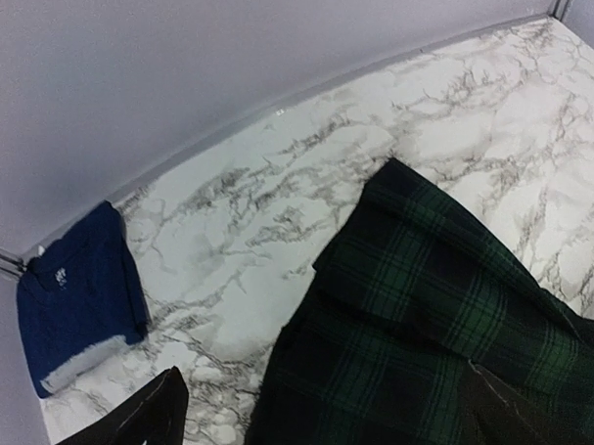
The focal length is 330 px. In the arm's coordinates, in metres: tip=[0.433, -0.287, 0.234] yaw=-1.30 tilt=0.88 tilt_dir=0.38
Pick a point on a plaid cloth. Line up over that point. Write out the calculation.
Plaid cloth: at (416, 295)
Going straight down, the gripper lands at: (355, 374)
Offset right in the picture: about 0.058 m
Offset up in the picture: about 0.066 m
Picture right, in the arm's axes = (cos(yaw), sin(yaw)) = (cos(-1.30), sin(-1.30)) = (0.267, -0.964)
Picture up, in the arm's axes = (-sin(yaw), cos(yaw)) = (0.964, 0.267)
Move = offset right * picture right + offset up * picture up = 0.058 * (0.267, -0.964) + 0.066 * (0.964, 0.267) = (0.079, -0.038) m
New position = tip + move = (0.433, -0.287) + (0.079, -0.038) = (0.512, -0.325) m
Distance to move = sqrt(0.079^2 + (-0.038)^2) = 0.088 m
Already lined up (within 0.02 m)? 0.088 >= 0.02, so no
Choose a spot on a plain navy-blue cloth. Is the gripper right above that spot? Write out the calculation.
Plain navy-blue cloth: at (79, 291)
Going straight down, the gripper lands at: (355, 374)
Offset right in the picture: about -0.334 m
Offset up in the picture: about 0.075 m
Picture right, in the arm's axes = (cos(yaw), sin(yaw)) = (cos(-1.30), sin(-1.30)) = (0.267, -0.964)
Picture up, in the arm's axes = (-sin(yaw), cos(yaw)) = (0.964, 0.267)
Move = offset right * picture right + offset up * picture up = -0.334 * (0.267, -0.964) + 0.075 * (0.964, 0.267) = (-0.017, 0.342) m
New position = tip + move = (0.433, -0.287) + (-0.017, 0.342) = (0.416, 0.055) m
Distance to move = sqrt((-0.017)^2 + 0.342^2) = 0.342 m
Lined up (within 0.02 m)? 0.342 >= 0.02, so no
